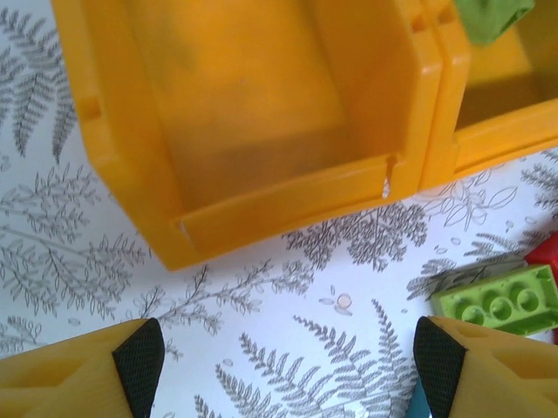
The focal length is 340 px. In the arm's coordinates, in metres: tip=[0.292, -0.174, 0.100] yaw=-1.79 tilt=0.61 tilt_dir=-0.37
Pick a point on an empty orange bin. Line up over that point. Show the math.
Empty orange bin: pixel (262, 131)
Spot straight below the gripper: (270, 299)
Offset right in the picture ≈ -0.004 m
Offset up in the picture ≈ 0.090 m
Picture right, in the arm's axes = (cos(yaw), sin(yaw)) = (cos(-1.79), sin(-1.79)) = (-0.217, -0.976)
Picture up, in the arm's axes = (-sin(yaw), cos(yaw)) = (0.976, -0.217)
Move = offset right × picture right + offset up × picture up = -0.004 × (-0.217, -0.976) + 0.090 × (0.976, -0.217) = (0.089, -0.016) m
New position = tip + move = (0.292, -0.174) + (0.089, -0.016) = (0.381, -0.190) m
Length of the move = √(0.089² + (-0.016)²) = 0.090 m
Lined up before moving (within 0.02 m)? 0.090 ≥ 0.02, so no
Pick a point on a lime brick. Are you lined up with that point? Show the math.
Lime brick: pixel (501, 300)
Spot straight below the gripper: (270, 299)
Offset right in the picture ≈ 0.122 m
Offset up in the picture ≈ -0.004 m
Picture right, in the arm's axes = (cos(yaw), sin(yaw)) = (cos(-1.79), sin(-1.79)) = (-0.217, -0.976)
Picture up, in the arm's axes = (-sin(yaw), cos(yaw)) = (0.976, -0.217)
Move = offset right × picture right + offset up × picture up = 0.122 × (-0.217, -0.976) + (-0.004) × (0.976, -0.217) = (-0.030, -0.118) m
New position = tip + move = (0.292, -0.174) + (-0.030, -0.118) = (0.262, -0.292) m
Length of the move = √((-0.030)² + (-0.118)²) = 0.122 m
Lined up (within 0.02 m)? 0.122 ≥ 0.02, so no
